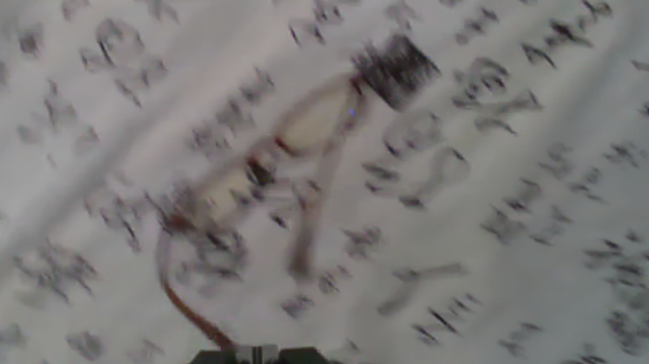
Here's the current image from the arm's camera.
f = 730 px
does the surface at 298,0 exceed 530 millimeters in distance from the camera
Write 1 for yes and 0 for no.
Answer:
0
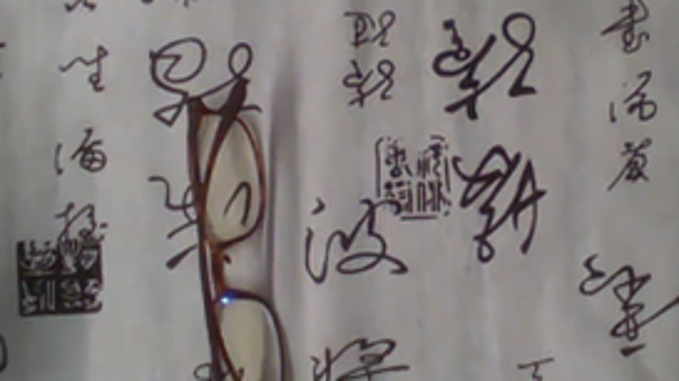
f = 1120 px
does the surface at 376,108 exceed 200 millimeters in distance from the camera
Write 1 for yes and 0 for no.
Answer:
1
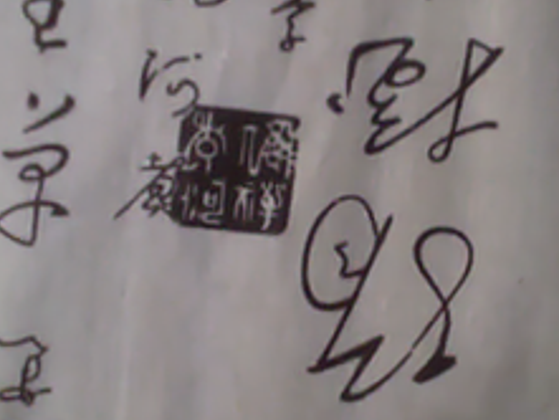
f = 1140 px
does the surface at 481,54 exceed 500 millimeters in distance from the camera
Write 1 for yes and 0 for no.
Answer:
0
